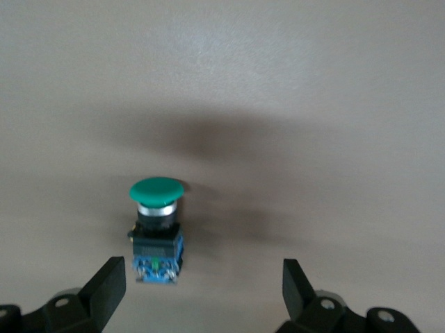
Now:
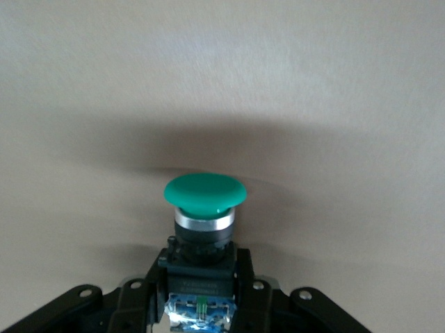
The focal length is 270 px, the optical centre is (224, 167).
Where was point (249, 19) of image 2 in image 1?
[168, 57]
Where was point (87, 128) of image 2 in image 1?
[56, 133]
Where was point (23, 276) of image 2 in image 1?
[12, 241]
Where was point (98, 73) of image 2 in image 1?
[62, 93]
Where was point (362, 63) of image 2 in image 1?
[248, 89]
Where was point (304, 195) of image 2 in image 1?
[213, 181]
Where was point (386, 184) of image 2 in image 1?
[270, 174]
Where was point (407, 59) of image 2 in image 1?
[278, 87]
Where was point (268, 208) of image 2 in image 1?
[188, 190]
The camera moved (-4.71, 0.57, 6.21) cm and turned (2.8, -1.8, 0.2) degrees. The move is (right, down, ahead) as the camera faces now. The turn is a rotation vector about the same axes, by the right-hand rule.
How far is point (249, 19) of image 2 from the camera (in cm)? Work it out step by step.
Same point in image 1: (168, 57)
Lens distortion: small
Corrected for the turn = (168, 57) rotated by (-2.8, 1.8, -0.2) degrees = (177, 73)
Shift in x = 177 - 249 = -72 px
Pixels from centre = 177 - 224 = -47 px
Depth = (focal length * move right - pixels from centre * move ahead) / shift = (270 * (-4.71) - (-47) * 6.21) / (-72) = (-1271.7 - (-291.87)) / (-72) = -979.83 / (-72) = 13.6 cm
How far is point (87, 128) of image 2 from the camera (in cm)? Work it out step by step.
Same point in image 1: (56, 133)
Lens distortion: small
Corrected for the turn = (56, 133) rotated by (-2.8, 1.8, -0.2) degrees = (68, 147)
Shift in x = 68 - 87 = -19 px
Pixels from centre = 68 - 224 = -156 px
Depth = (focal length * move right - pixels from centre * move ahead) / shift = (270 * (-4.71) - (-156) * 6.21) / (-19) = (-1271.7 - (-968.76)) / (-19) = -302.94 / (-19) = 15.9 cm
